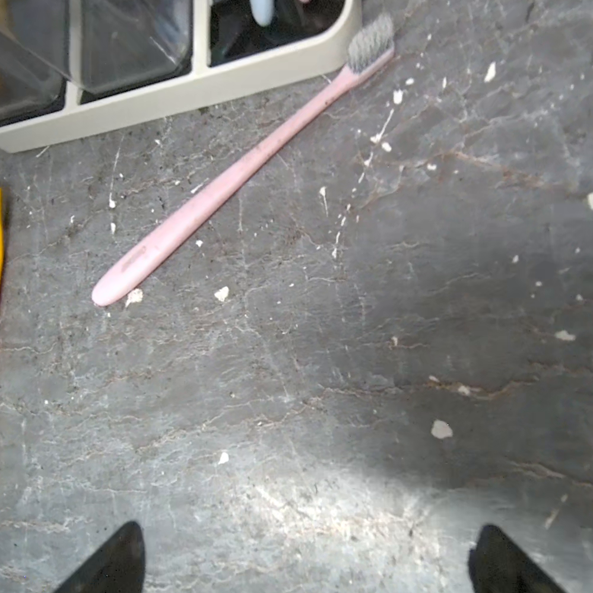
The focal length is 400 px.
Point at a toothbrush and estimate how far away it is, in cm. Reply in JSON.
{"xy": [373, 43], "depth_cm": 16.4}
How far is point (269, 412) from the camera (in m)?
0.181
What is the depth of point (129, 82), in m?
0.196
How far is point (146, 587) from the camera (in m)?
0.194
